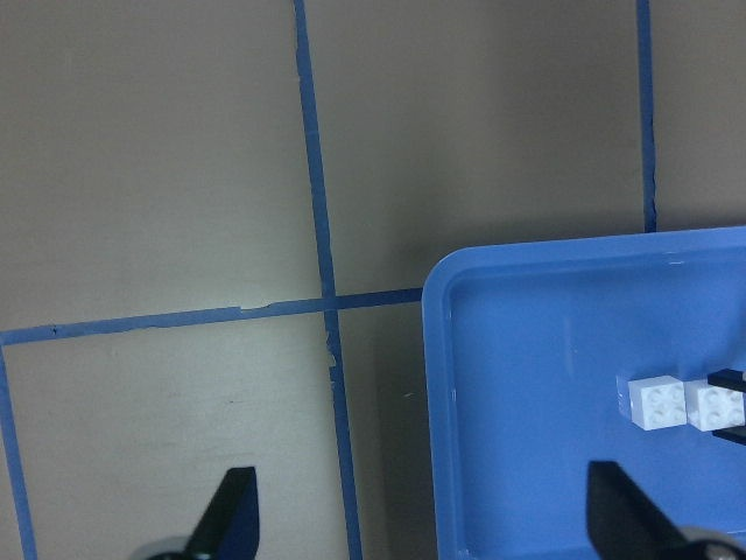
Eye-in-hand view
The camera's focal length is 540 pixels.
(1) Is the blue tray @ (540,329) inside 20 inches of the manipulator's finger tips? Answer yes or no.
Solution: yes
